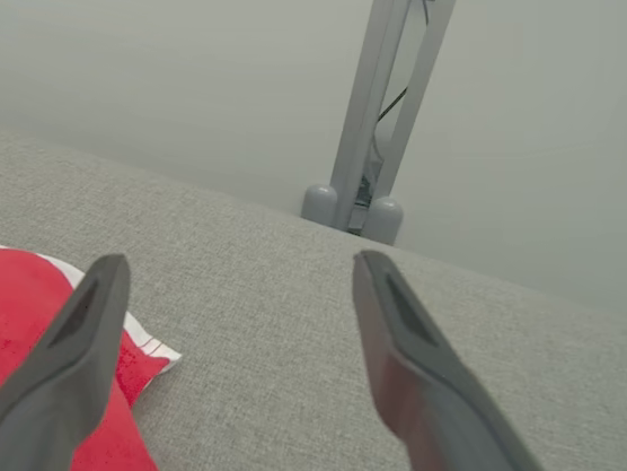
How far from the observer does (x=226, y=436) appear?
0.215 metres

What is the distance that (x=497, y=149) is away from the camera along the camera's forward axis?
0.595m

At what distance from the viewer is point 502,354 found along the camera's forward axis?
0.990 ft

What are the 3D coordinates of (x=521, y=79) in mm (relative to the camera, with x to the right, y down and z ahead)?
(193, -147, 552)

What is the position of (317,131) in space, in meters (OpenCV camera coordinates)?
(0.003, -0.114, 0.617)

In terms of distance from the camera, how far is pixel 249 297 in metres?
0.287

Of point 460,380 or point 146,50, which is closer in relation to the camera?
point 460,380

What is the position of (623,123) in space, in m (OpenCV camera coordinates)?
(0.283, -0.103, 0.552)

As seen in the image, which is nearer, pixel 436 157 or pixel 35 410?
pixel 35 410

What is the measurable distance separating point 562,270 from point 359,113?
0.282 meters

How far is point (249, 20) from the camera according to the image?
1.840ft

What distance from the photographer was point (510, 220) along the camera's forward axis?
2.082 feet

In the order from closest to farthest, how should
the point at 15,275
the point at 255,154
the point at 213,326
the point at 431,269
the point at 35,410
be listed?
the point at 35,410 < the point at 15,275 < the point at 213,326 < the point at 431,269 < the point at 255,154

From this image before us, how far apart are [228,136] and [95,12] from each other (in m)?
0.199

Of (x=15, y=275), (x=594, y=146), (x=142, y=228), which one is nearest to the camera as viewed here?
(x=15, y=275)

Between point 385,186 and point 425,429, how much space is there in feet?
1.920

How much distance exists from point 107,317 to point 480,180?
57.5 cm

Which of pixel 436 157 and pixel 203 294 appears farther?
pixel 436 157

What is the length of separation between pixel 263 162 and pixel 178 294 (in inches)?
15.47

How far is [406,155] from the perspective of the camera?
62.3 cm

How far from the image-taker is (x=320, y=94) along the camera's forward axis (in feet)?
1.948

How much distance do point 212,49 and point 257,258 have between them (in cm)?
34.8

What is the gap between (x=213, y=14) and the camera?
563mm
